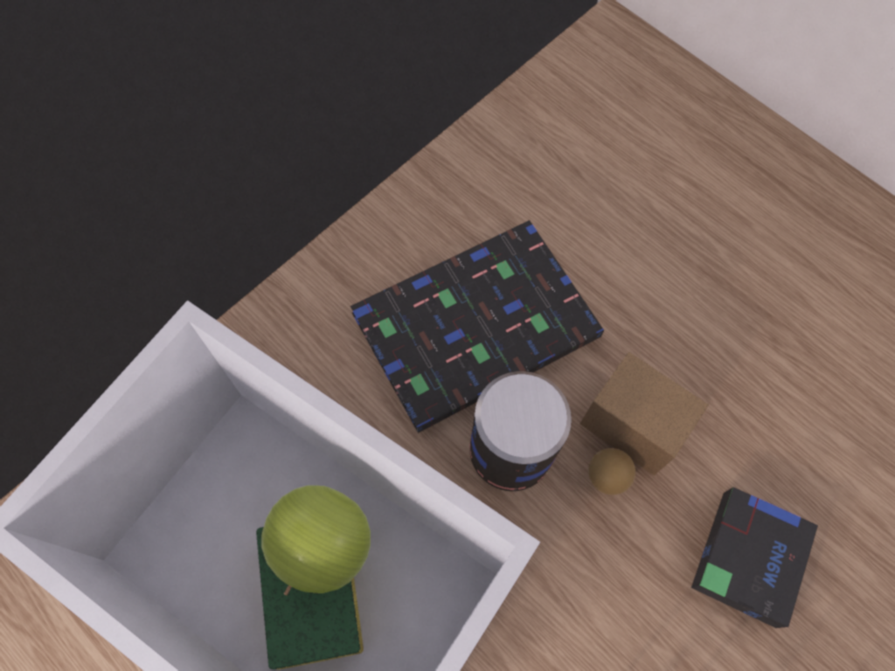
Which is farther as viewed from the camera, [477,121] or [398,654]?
[477,121]

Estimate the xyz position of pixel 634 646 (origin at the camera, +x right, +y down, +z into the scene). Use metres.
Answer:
(0.152, 0.253, 0.645)

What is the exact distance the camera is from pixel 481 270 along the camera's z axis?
2.484 ft

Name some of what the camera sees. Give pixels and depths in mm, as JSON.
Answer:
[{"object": "box", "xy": [755, 557], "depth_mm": 648}, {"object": "book", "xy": [475, 323], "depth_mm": 736}]

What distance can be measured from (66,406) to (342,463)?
0.895 meters

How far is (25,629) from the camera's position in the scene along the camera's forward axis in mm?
642

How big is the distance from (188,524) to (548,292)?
0.383 metres

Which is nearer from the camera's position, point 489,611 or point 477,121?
point 489,611

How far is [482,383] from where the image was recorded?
713 mm

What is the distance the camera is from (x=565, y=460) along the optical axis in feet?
2.308

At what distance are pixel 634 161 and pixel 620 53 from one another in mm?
143

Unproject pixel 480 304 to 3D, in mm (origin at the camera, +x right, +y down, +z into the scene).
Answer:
(31, -29, 743)

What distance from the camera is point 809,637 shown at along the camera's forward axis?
0.650 metres

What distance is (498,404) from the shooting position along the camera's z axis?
0.608 meters

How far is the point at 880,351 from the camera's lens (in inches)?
29.49

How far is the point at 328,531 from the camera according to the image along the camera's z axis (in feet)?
1.818

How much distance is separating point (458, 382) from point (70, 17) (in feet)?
4.869

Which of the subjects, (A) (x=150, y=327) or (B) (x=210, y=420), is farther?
(A) (x=150, y=327)
